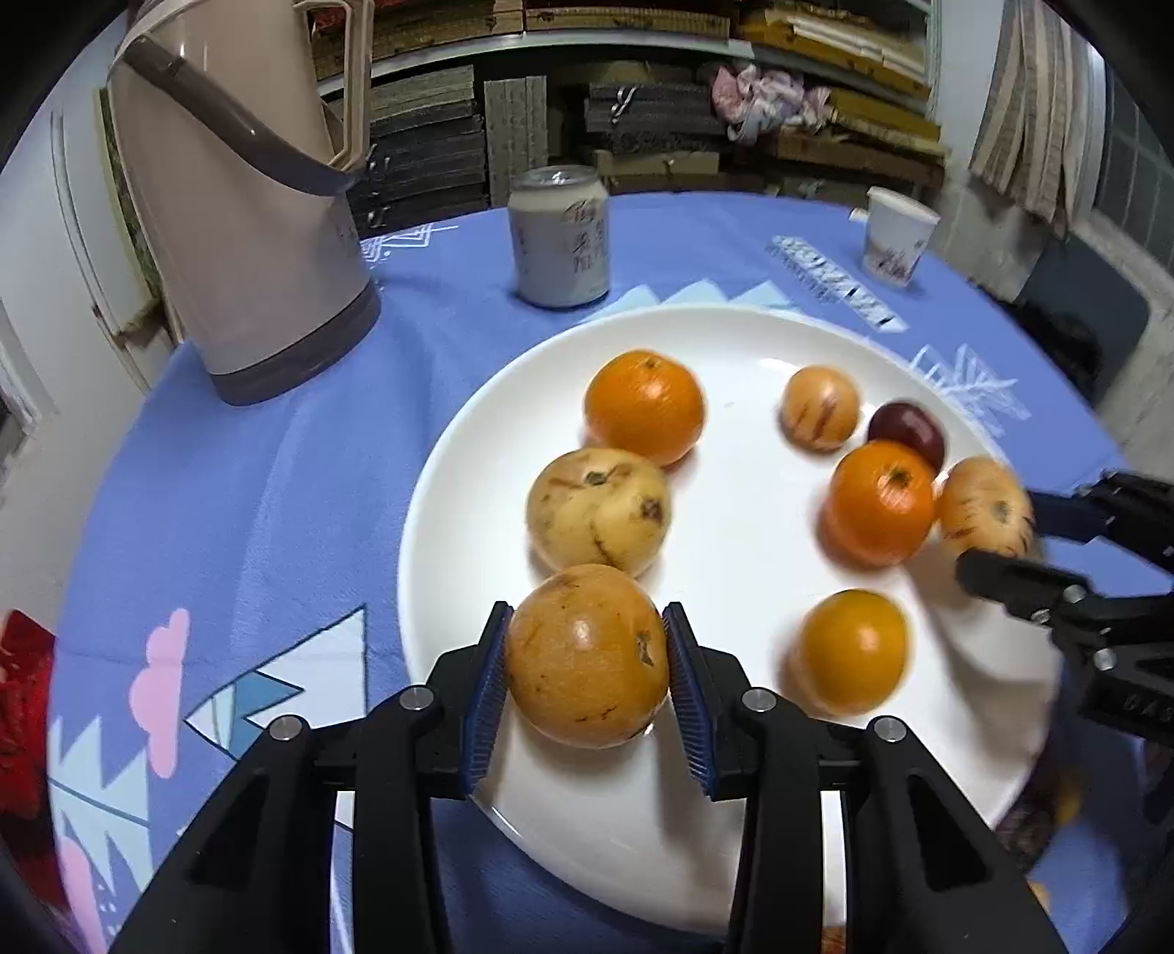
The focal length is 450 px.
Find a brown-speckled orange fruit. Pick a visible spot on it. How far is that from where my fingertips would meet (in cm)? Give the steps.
Where the fingertips would meet: pixel (588, 617), depth ≈ 13.1 cm
Brown-speckled orange fruit: pixel (588, 654), depth ≈ 9.1 cm
Forward = object depth − fingertip depth = 9.1 − 13.1 = -4.0 cm
Right of the fingertips ≈ 0.0 cm
Down from the fingertips ≈ -0.3 cm
Straight-line distance = √(forward² + right² + down²) = √((-4.0)² + 0.0² + (-0.3)²) = 4.0 cm
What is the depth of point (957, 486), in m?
0.129
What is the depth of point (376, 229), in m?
0.990
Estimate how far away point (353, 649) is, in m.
0.149
